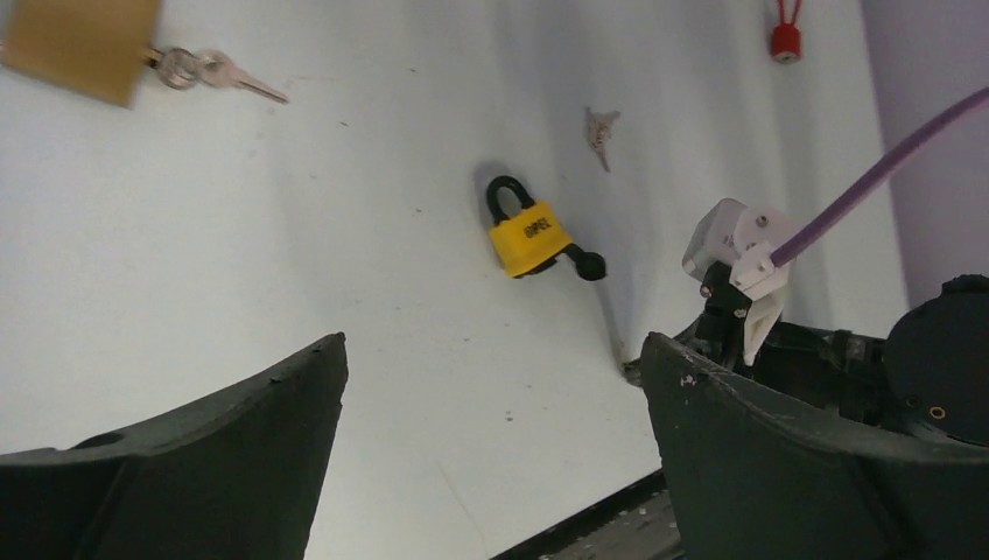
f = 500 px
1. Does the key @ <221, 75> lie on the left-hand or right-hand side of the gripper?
Relative to the gripper, the key @ <221, 75> is on the left.
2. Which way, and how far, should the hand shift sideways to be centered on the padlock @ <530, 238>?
The off-center distance of the padlock @ <530, 238> from the gripper centerline is 2.2 cm right.
